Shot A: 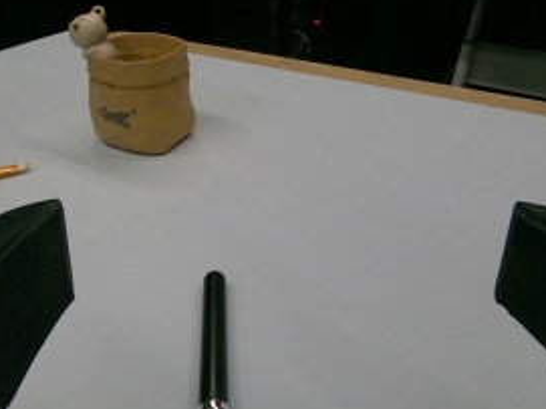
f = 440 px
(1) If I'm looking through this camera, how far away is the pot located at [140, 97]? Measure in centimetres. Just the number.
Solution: 31.3
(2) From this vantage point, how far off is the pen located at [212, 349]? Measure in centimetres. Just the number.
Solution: 18.5
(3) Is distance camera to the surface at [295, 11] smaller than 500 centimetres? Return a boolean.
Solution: True
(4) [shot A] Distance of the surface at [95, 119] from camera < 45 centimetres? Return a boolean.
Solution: True
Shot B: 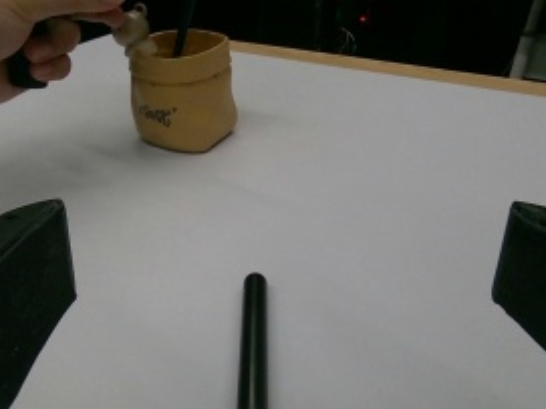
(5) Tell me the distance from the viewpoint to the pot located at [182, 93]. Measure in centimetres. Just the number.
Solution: 30.9
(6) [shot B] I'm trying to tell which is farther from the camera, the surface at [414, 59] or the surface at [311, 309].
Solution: surface at [414, 59]
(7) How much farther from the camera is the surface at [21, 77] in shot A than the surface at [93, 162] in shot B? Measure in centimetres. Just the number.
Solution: 14.9
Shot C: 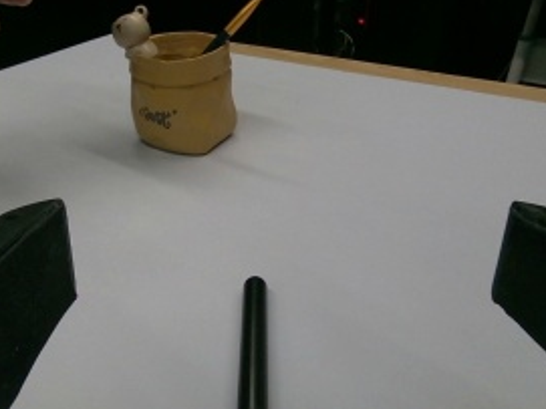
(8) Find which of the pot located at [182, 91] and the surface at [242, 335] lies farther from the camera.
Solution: pot located at [182, 91]
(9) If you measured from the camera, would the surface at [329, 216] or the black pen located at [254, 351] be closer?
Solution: black pen located at [254, 351]
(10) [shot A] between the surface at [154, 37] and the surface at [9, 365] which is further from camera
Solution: surface at [154, 37]
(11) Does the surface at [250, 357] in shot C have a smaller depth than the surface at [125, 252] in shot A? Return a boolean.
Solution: True
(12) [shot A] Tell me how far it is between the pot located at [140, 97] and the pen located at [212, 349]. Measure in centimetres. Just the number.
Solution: 20.2
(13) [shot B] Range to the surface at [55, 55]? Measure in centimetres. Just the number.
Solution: 28.0
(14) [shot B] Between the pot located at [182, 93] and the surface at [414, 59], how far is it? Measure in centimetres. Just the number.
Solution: 164.2
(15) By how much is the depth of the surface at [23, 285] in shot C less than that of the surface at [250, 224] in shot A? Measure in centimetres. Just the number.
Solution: 20.4
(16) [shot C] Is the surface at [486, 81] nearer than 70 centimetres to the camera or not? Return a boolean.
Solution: True
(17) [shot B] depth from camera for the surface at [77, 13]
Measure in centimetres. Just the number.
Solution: 28.1
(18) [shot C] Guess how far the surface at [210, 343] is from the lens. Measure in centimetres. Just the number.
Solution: 19.8
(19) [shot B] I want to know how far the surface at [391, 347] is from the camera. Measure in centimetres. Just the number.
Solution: 19.2
